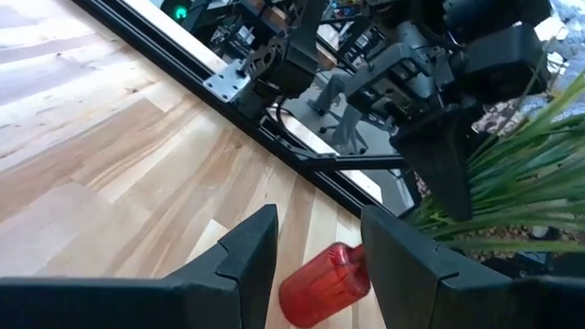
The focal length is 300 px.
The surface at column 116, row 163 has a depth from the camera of 31.9 cm.
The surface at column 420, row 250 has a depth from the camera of 7.1 cm.
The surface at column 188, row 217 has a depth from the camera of 33.2 cm.
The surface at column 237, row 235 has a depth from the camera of 7.9 cm.
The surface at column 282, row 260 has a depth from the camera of 37.6 cm.
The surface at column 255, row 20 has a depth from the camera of 141.2 cm.
